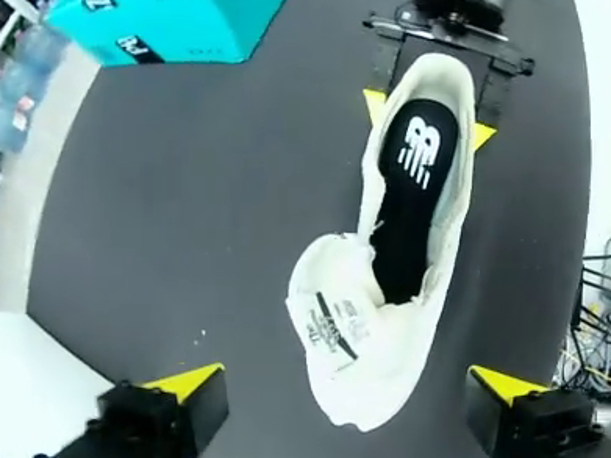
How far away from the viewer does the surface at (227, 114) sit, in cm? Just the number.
34.5
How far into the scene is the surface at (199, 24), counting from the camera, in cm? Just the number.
28.8
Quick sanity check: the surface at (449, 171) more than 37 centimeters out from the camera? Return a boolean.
false
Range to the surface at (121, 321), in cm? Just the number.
33.4
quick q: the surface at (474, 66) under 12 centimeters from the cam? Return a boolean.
false
